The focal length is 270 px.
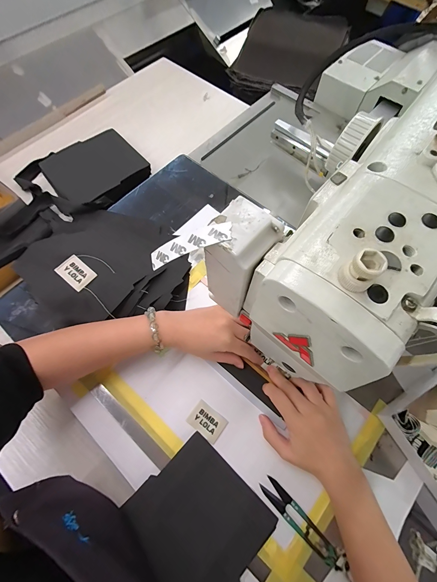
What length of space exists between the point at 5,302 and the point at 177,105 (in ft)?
1.889

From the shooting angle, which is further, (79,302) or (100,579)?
(79,302)

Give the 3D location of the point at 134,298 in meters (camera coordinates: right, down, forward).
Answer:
(-0.121, 0.011, 0.387)

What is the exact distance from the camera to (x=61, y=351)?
319mm

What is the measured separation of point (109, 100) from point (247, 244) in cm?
71.5

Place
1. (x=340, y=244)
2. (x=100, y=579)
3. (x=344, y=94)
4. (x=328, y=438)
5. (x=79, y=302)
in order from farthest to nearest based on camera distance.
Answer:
1. (x=344, y=94)
2. (x=79, y=302)
3. (x=328, y=438)
4. (x=100, y=579)
5. (x=340, y=244)

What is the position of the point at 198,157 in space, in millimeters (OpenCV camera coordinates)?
(-44, -289, 582)

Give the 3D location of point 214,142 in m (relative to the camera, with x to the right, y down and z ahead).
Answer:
(-0.008, -0.330, 0.599)

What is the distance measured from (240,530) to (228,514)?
0.067 ft

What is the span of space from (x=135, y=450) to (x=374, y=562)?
0.284 metres

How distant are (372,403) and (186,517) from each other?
285mm

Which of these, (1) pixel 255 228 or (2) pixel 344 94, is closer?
(1) pixel 255 228

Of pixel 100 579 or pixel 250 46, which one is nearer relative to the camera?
pixel 100 579

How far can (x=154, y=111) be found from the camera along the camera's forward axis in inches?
25.45

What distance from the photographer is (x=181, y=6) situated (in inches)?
40.19

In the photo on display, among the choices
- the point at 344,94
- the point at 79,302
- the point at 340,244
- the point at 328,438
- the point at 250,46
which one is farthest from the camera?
the point at 250,46

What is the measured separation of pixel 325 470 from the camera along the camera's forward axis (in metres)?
0.316

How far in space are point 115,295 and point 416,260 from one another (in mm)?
351

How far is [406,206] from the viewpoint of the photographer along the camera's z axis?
0.190 metres

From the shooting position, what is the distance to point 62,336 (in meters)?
0.334

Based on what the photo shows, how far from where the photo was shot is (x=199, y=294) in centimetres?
44.7

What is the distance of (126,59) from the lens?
36.98 inches

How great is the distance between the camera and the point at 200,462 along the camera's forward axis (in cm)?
35.3
